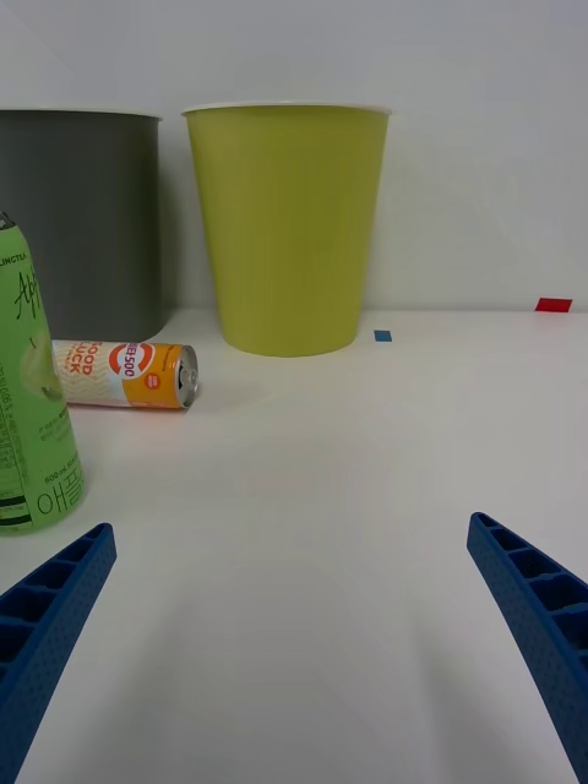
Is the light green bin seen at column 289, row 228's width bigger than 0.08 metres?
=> Yes.
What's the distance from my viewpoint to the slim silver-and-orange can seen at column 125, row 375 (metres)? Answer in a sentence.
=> The camera is separated from the slim silver-and-orange can seen at column 125, row 375 by 0.37 metres.
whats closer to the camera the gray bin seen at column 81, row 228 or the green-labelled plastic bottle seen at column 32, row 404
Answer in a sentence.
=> Of the gray bin seen at column 81, row 228 and the green-labelled plastic bottle seen at column 32, row 404, the one in front from the camera's view is the green-labelled plastic bottle.
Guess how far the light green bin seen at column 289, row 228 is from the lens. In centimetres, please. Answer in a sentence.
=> The light green bin seen at column 289, row 228 has a depth from the camera of 44 centimetres.
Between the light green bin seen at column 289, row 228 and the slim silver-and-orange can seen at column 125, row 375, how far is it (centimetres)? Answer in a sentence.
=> Taking depth into account, the slim silver-and-orange can seen at column 125, row 375 and the light green bin seen at column 289, row 228 are 20 centimetres apart.
